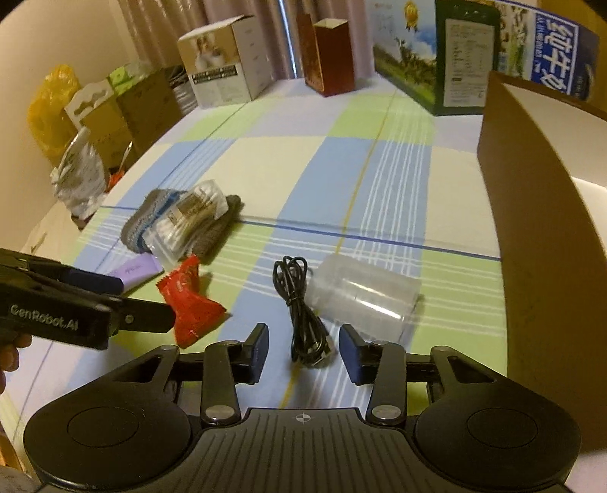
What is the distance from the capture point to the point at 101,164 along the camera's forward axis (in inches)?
34.63

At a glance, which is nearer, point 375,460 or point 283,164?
point 375,460

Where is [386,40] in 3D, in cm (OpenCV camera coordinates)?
(16.1, -42.3, 39.8)

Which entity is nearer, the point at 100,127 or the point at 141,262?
the point at 141,262

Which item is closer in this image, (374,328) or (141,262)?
(374,328)

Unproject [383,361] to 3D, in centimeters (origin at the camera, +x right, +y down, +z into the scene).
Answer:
(2.5, 3.1, 8.3)

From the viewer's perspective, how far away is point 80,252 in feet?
1.066

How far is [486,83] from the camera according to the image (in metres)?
0.310

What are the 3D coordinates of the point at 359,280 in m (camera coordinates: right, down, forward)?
(0.040, 0.012, 0.194)

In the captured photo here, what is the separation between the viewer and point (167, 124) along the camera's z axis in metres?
1.095

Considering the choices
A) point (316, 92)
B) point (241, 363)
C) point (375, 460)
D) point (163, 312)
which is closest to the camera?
point (375, 460)

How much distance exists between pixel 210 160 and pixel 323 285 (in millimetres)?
294

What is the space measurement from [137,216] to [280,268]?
0.205m

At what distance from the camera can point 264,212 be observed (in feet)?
0.961

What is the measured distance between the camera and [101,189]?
0.877 m

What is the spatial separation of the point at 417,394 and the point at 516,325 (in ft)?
0.289

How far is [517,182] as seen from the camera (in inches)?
6.77

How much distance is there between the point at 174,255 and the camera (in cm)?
24.9

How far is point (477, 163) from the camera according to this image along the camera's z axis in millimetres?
285

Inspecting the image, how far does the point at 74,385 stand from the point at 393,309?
303 millimetres

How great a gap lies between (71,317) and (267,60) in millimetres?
632

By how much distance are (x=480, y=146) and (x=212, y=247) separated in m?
0.330

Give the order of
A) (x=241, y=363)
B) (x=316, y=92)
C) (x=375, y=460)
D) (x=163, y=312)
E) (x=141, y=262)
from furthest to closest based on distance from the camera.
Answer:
1. (x=316, y=92)
2. (x=141, y=262)
3. (x=163, y=312)
4. (x=241, y=363)
5. (x=375, y=460)
